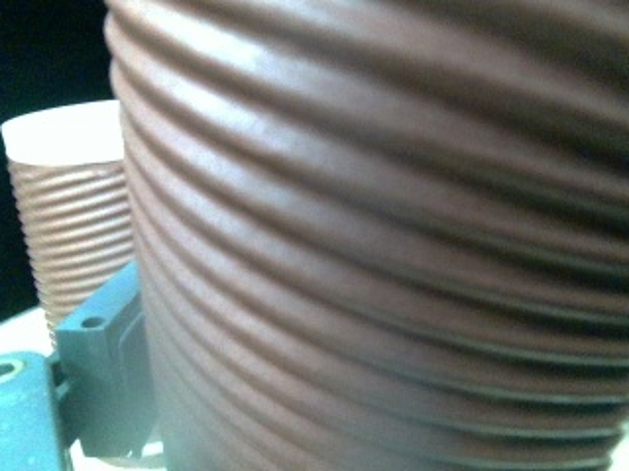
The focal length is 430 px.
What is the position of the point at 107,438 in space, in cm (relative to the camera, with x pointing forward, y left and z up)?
(7.1, 3.4, -3.4)

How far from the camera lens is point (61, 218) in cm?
12.7

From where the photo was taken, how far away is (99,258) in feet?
0.426

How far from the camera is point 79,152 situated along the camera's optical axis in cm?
12.1

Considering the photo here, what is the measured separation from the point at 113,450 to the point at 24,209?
0.304ft

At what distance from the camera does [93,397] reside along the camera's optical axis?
0.069 metres

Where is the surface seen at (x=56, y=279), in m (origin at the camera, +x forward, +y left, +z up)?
(0.137, 0.081, -0.014)

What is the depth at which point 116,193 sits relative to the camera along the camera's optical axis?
4.93 inches

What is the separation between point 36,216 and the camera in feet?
0.423

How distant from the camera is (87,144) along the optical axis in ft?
0.419

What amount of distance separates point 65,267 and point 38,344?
36.1 centimetres

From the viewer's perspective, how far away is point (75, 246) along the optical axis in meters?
0.129

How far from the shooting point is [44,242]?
5.20 inches

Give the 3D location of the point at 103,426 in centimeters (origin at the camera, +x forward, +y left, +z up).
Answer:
(7.1, 3.4, -3.1)
